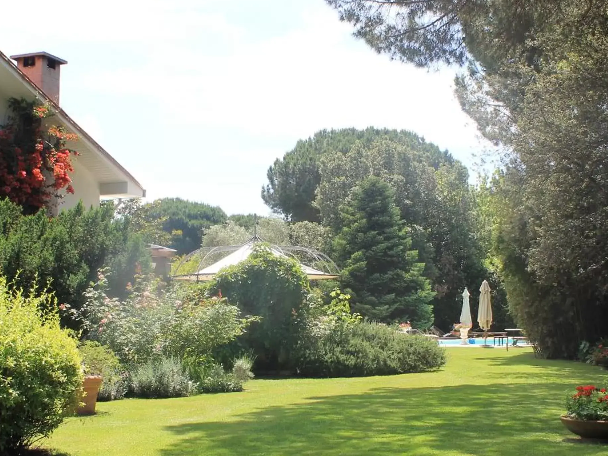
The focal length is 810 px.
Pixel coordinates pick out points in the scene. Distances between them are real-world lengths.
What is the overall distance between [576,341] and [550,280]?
10.4ft

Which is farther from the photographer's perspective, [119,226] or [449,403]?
[119,226]

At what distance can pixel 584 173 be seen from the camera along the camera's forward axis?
66.4 ft

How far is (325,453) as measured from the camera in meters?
8.38

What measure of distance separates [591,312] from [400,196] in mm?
26345

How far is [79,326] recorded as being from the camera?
17212 millimetres

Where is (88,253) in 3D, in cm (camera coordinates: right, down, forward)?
(-497, 59, 1835)

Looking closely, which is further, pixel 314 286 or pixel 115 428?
pixel 314 286

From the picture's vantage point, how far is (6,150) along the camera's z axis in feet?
66.1

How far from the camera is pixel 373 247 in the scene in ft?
135

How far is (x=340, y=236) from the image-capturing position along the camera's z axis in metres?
42.4

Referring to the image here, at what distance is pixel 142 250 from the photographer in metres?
19.1

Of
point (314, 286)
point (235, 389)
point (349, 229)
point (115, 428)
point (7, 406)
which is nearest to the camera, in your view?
point (7, 406)

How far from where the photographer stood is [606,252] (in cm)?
1993

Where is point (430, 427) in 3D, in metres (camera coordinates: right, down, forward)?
(1.59, 2.52, 10.24)

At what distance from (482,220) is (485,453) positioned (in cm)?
4273

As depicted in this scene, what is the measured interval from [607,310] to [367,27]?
1306 centimetres

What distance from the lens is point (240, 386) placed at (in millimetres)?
16118

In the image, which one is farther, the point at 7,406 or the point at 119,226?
the point at 119,226

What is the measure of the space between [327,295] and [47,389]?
15.3 meters

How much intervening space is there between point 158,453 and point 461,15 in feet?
38.1

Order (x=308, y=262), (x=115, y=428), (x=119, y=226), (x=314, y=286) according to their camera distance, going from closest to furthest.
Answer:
1. (x=115, y=428)
2. (x=119, y=226)
3. (x=314, y=286)
4. (x=308, y=262)

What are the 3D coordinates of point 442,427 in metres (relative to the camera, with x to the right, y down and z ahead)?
(1.75, 2.52, 10.26)
